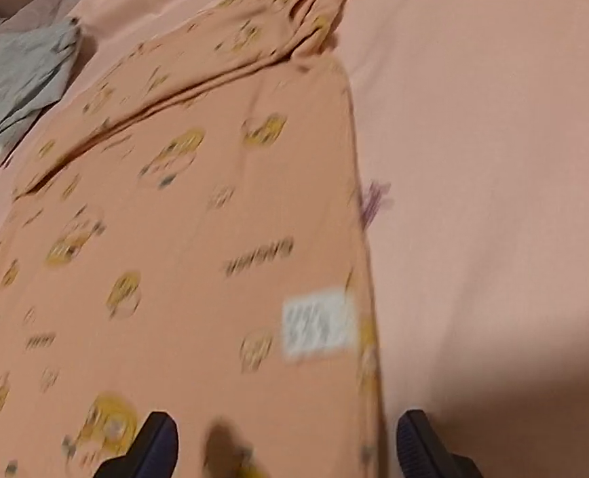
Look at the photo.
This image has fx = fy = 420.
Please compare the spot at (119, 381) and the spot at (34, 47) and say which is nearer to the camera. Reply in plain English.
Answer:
Of the spot at (119, 381) and the spot at (34, 47), the camera is closer to the spot at (119, 381).
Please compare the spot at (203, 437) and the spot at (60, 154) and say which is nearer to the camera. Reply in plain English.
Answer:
Of the spot at (203, 437) and the spot at (60, 154), the camera is closer to the spot at (203, 437).
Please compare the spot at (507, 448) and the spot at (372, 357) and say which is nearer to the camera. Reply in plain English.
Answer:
Of the spot at (507, 448) and the spot at (372, 357), the camera is closer to the spot at (507, 448).
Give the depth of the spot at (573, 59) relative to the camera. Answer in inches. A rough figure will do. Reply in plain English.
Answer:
Measured from the camera, the spot at (573, 59) is 6in away.
